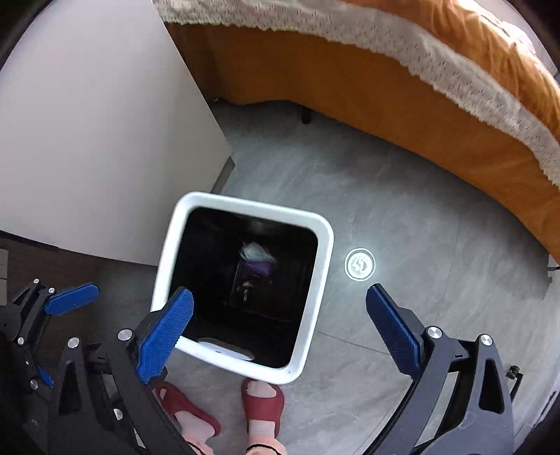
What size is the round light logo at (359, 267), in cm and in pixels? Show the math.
True size ≈ 8.5 cm
Edges: (359, 247), (359, 281)
Apparent size = 281 - 247 = 34 px
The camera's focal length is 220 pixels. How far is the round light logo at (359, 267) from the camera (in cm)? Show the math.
Depth = focal length × true size / apparent size = 220 × 8.5 / 34 = 55.0 cm
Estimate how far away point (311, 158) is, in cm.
58.9
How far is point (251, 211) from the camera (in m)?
0.258
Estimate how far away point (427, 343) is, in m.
0.060
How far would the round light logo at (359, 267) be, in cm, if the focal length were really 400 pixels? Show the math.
Depth = focal length × true size / apparent size = 400 × 8.5 / 34 = 100.0 cm
